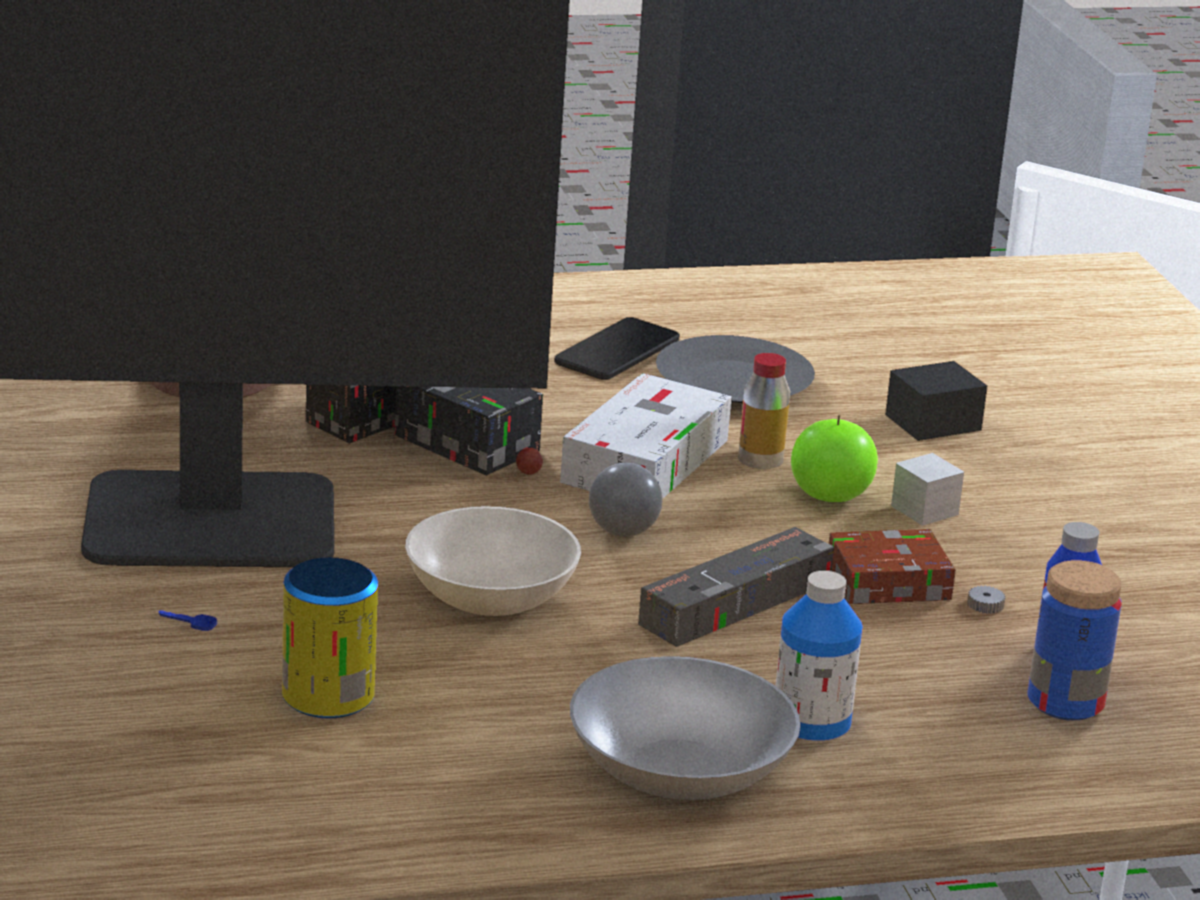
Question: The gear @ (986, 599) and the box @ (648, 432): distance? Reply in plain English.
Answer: Looks like 0.37 metres.

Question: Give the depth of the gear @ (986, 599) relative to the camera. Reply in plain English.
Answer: That's 2.48 metres.

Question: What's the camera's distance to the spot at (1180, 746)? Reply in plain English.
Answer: Estimated at 2.30 metres.

